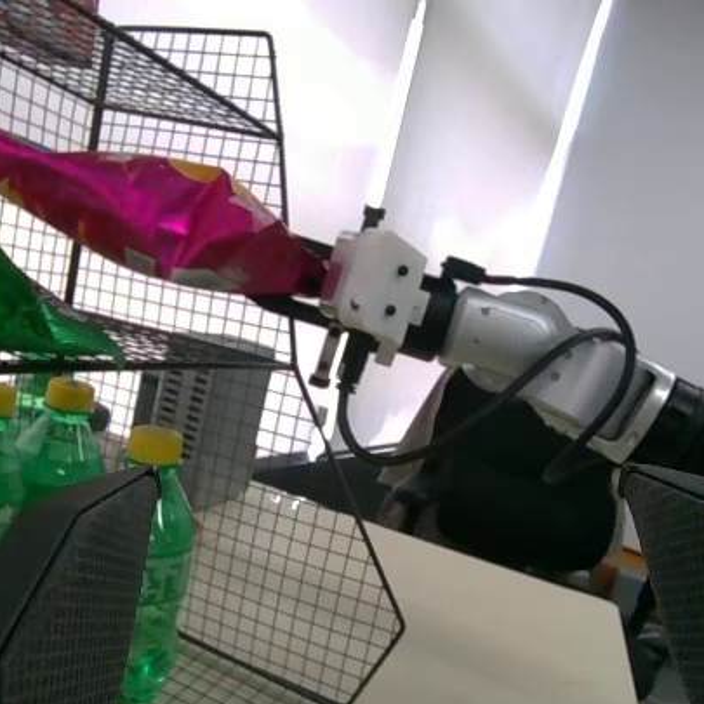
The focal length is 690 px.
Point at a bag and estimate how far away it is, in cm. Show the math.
Position in the image: (119, 202)
Edges: (90, 249), (110, 154)
Apparent span = √((110 - 90)² + (249 - 154)²) = 97 px
Physical span ≈ 3.9 cm
Depth = focal length · physical span / apparent span = 690 · 3.9 / 97 = 27.7 cm
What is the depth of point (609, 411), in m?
0.35
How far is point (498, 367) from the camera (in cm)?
37.7
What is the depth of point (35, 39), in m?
0.37
